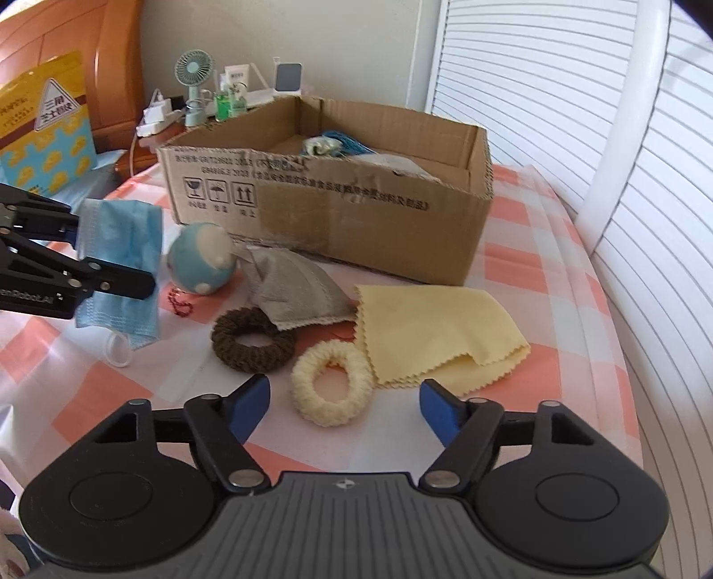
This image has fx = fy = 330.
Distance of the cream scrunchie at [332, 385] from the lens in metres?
0.172
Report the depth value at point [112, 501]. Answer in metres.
0.041
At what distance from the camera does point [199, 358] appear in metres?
0.176
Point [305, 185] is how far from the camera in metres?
0.203
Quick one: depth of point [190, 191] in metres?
0.236
